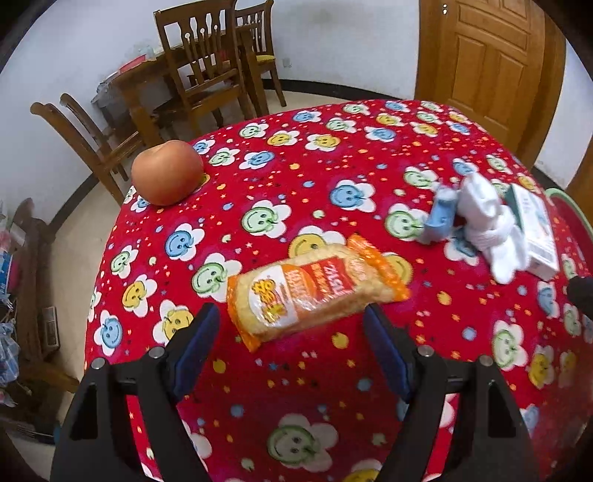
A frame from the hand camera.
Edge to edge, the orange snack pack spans 4.1 centimetres.
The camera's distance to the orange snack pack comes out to 11.9 centimetres.
